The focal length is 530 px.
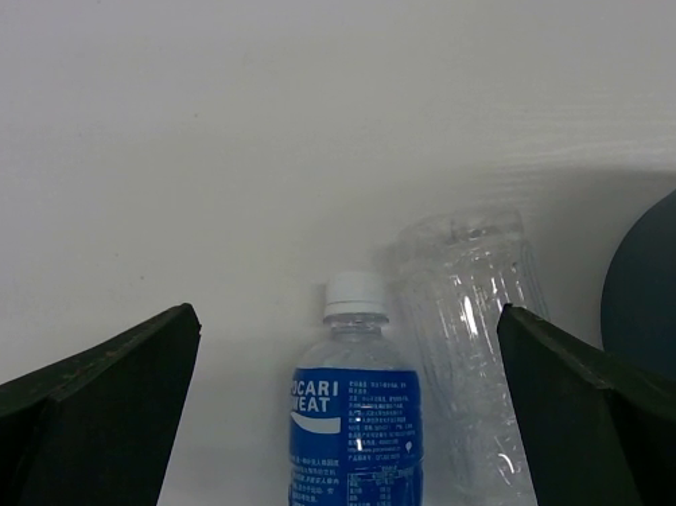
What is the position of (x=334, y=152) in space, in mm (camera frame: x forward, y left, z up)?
(300, 2, 57)

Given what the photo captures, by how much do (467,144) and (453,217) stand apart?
42 millimetres

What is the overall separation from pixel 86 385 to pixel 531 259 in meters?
0.230

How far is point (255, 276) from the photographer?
296 millimetres

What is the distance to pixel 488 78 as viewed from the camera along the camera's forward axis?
292mm

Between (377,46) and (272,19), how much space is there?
67 mm

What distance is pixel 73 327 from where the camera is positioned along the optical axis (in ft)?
1.012

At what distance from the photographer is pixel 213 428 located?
286 mm

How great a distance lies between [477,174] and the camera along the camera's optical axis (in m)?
0.284

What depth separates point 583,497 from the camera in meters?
0.091

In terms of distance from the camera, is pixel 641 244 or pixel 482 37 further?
pixel 482 37

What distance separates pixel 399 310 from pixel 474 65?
5.71 inches

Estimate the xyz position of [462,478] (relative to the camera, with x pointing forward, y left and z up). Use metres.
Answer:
(0.259, -0.062, -0.113)

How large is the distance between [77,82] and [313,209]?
17.2cm

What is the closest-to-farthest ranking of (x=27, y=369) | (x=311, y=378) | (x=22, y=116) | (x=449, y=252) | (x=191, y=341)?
(x=191, y=341), (x=311, y=378), (x=449, y=252), (x=27, y=369), (x=22, y=116)

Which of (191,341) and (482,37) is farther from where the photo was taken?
(482,37)

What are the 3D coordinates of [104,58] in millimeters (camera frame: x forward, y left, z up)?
(334, 145, 121)

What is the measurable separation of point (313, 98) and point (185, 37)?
0.092 metres

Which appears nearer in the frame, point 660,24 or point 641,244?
point 641,244

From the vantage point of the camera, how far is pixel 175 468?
28.6cm

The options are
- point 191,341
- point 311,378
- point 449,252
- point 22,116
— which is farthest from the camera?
point 22,116

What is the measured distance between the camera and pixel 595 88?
281 mm

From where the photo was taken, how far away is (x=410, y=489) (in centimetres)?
22.3
